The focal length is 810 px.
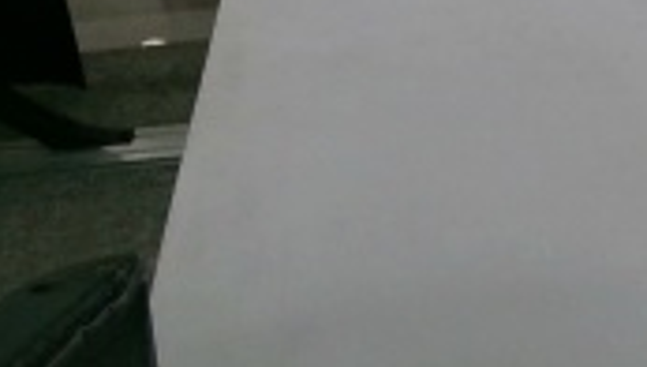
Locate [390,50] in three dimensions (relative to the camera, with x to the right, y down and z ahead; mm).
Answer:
(21, -39, 243)

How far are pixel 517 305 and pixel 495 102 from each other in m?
0.071

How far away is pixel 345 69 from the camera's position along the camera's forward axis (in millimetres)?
237

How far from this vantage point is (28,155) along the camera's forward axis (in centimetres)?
118.8

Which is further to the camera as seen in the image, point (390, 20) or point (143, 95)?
point (143, 95)

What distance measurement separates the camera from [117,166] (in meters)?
1.143

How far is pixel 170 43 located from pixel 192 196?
3.763ft

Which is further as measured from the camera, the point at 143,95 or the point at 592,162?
the point at 143,95

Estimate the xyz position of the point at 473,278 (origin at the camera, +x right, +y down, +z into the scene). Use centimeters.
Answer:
(3.3, 2.1, 17.3)

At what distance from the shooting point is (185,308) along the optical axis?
0.176 meters

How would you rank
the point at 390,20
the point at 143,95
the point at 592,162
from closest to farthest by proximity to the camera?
the point at 592,162 < the point at 390,20 < the point at 143,95

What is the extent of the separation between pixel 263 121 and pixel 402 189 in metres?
0.046

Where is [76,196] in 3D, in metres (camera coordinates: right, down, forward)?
(-0.308, 0.019, 1.110)

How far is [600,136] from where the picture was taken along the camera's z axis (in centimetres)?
20.5

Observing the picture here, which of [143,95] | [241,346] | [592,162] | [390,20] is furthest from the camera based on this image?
[143,95]

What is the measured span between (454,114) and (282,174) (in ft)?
0.160

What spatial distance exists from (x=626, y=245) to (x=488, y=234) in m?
0.032

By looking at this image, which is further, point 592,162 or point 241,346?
point 592,162

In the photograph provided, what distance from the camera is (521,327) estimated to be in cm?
16.2

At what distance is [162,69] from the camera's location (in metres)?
1.263

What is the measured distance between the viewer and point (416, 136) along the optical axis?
0.212 metres

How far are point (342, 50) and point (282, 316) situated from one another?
0.329 feet

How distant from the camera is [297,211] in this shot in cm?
19.5
